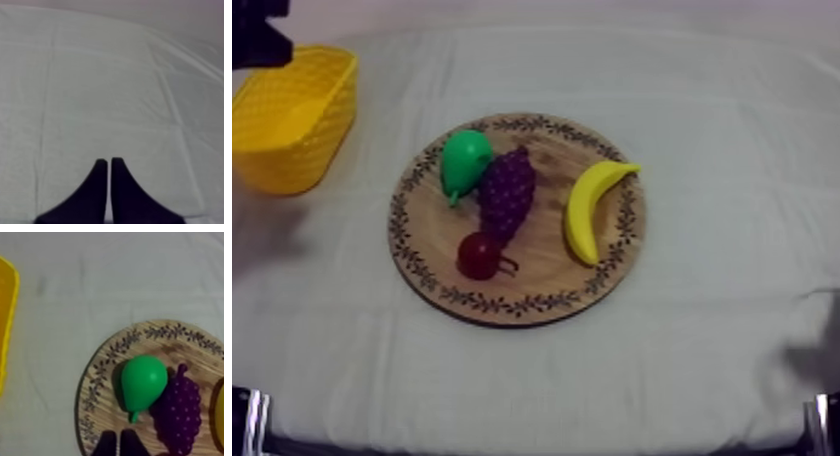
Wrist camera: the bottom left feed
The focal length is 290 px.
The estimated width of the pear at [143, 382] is 7.9 cm.
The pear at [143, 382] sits 39.6 cm from the camera.
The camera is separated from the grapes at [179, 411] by 41.0 cm.
